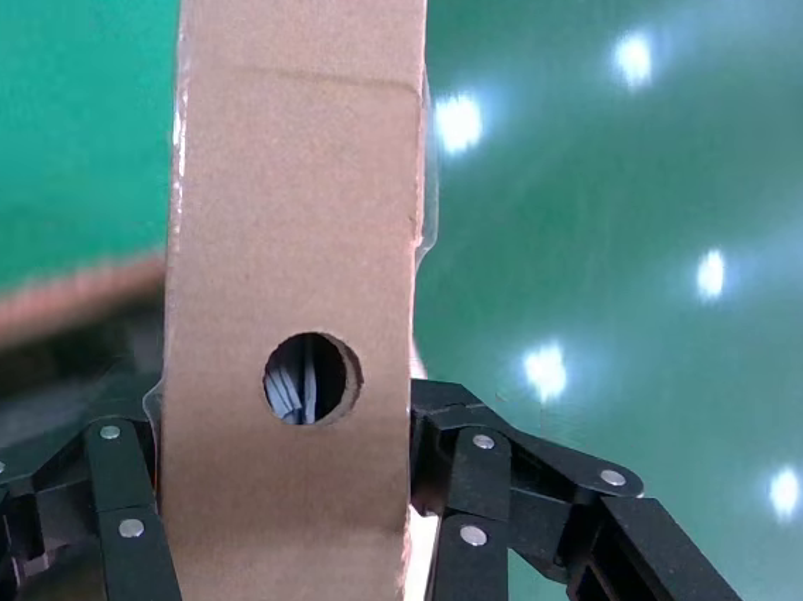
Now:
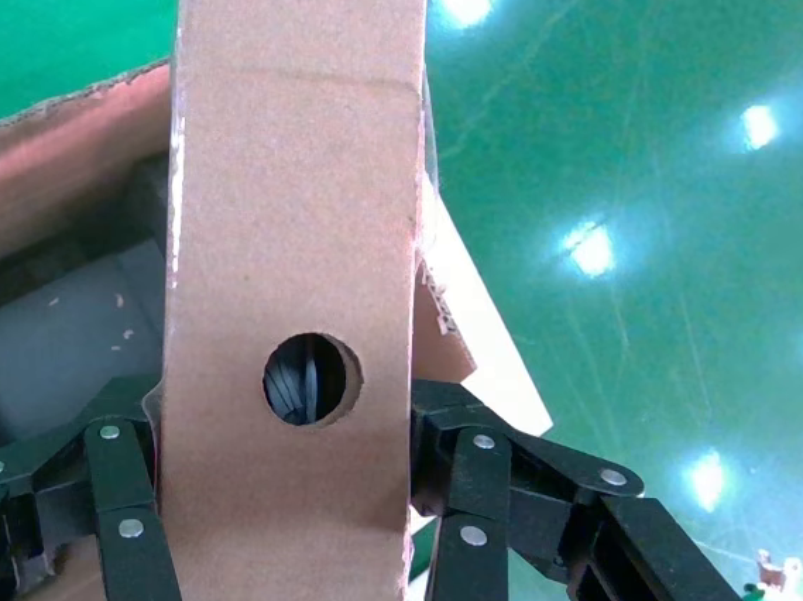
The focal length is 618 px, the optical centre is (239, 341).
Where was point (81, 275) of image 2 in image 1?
[44, 400]
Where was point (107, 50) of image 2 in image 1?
[105, 193]
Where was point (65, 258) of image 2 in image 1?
[32, 377]
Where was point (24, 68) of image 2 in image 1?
[23, 200]
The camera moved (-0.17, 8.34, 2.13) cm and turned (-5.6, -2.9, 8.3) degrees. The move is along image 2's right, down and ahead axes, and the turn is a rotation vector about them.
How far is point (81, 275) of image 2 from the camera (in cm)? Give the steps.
In image 1: (44, 400)
Lens distortion: small
With the camera's turn undone = (44, 400) rotated by (5.6, 2.9, -8.3) degrees = (85, 364)
Disparity in y = 364 − 275 = 89 px
Pixels from centre = 364 − 341 = 23 px
Depth = (focal length × move down − pixels from centre × move ahead) / disparity = (618 × 8.34 − 23 × 2.13) / 89 = (5154.12 − 48.99) / 89 = 5105.13 / 89 = 57.4 cm
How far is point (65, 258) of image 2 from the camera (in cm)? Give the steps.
In image 1: (32, 377)
Lens distortion: small
With the camera's turn undone = (32, 377) rotated by (5.6, 2.9, -8.3) degrees = (70, 343)
Disparity in y = 343 − 258 = 85 px
Pixels from centre = 343 − 341 = 2 px
Depth = (focal length × move down − pixels from centre × move ahead) / disparity = (618 × 8.34 − 2 × 2.13) / 85 = (5154.12 − 4.26) / 85 = 5149.86 / 85 = 60.6 cm
